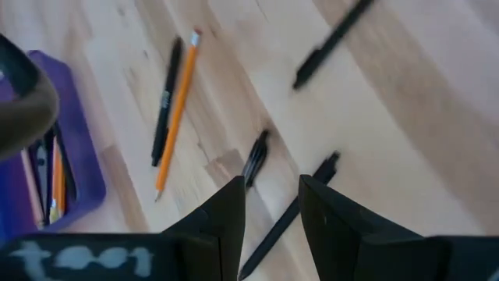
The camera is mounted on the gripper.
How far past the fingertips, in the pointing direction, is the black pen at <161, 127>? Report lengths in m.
0.164 metres or so.
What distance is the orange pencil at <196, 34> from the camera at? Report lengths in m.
Close to 0.272 metres.
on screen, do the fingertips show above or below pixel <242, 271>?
In the image, the fingertips are above pixel <242, 271>.
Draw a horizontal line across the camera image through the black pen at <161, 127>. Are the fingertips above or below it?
In the camera image, the fingertips are below the black pen at <161, 127>.
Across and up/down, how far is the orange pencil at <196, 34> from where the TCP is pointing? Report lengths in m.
Needs 0.070 metres to the left and 0.073 metres up to point at the orange pencil at <196, 34>.
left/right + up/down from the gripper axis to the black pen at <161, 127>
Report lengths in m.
Aligning the claw with the black pen at <161, 127> in the gripper's own frame takes 0.107 metres to the left and 0.021 metres down.
